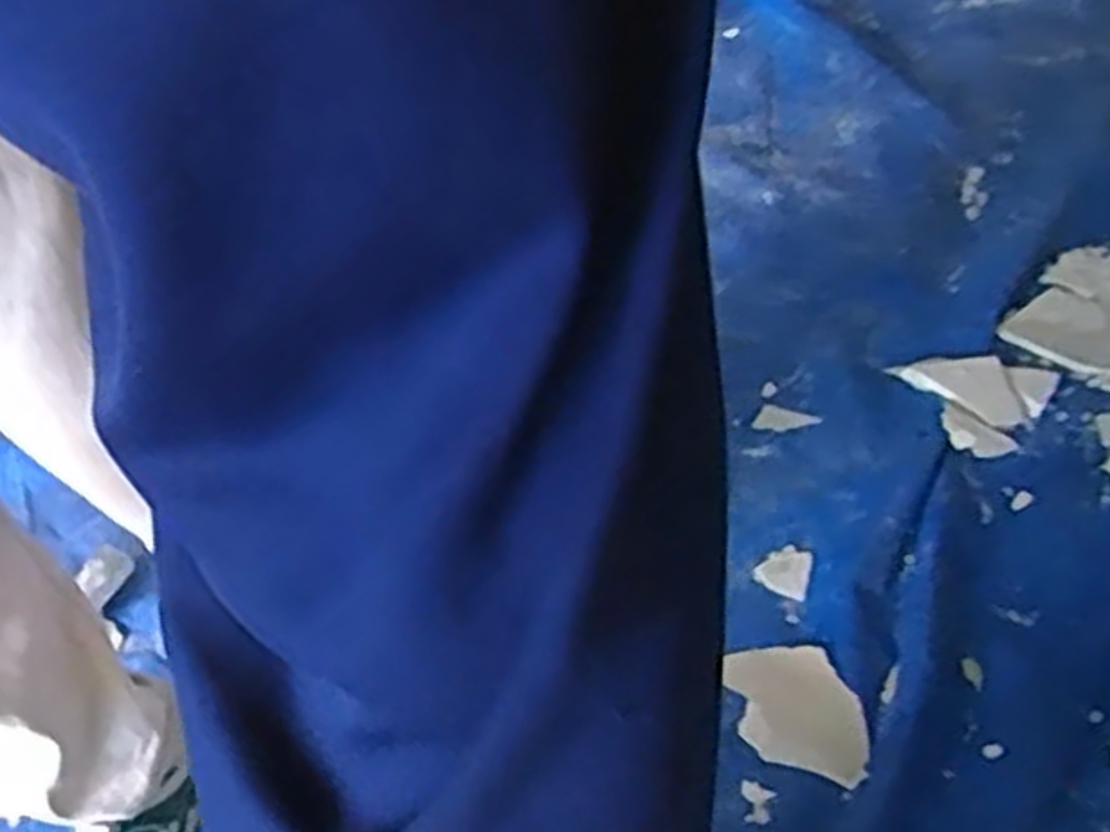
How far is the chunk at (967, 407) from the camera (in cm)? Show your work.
Endpoints: (886, 370), (1042, 411)
Physical span ≈ 17.7 cm
Span in the image = √((1042 - 886)² + (411 - 370)²) = 161 px
Focal length ≈ 1180 px
Distance from the camera = focal length · physical span / span in the image = 1180 · 17.7 / 161 = 129.7 cm
